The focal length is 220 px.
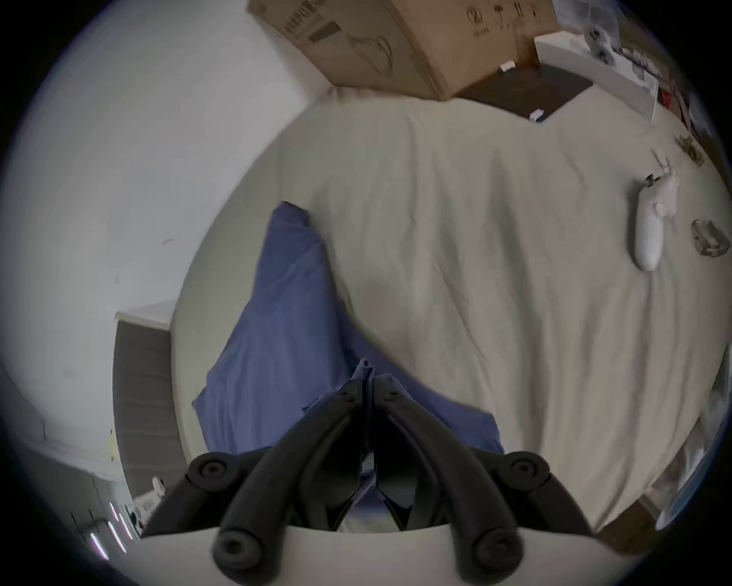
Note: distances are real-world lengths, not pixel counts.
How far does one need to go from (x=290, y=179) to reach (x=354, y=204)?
0.24 meters

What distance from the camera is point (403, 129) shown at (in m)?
0.29

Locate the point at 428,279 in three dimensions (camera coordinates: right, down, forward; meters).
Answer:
(0.062, -0.014, 0.209)

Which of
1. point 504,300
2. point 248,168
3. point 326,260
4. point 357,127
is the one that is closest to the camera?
point 504,300

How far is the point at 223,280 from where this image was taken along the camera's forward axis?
1.606ft

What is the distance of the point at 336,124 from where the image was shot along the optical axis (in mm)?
403

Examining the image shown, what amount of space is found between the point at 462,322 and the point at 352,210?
210mm

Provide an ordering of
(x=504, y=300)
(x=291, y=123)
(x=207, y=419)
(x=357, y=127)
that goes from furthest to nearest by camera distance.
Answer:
(x=291, y=123) → (x=207, y=419) → (x=357, y=127) → (x=504, y=300)

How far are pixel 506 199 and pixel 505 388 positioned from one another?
184mm

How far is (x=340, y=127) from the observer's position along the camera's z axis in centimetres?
39.0

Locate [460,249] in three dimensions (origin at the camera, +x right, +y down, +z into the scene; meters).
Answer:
(0.094, -0.043, 0.198)

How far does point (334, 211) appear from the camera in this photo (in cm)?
31.1

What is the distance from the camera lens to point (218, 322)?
451 millimetres

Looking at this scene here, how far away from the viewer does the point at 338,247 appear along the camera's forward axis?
285 mm

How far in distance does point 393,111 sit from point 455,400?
1.524 ft

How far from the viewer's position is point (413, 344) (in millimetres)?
200

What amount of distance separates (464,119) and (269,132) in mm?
732

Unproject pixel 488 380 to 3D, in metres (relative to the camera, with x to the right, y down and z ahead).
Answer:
(0.105, 0.075, 0.156)

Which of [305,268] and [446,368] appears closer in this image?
[446,368]

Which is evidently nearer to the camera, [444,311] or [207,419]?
[444,311]

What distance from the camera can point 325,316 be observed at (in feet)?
0.81

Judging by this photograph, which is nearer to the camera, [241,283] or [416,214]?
[416,214]
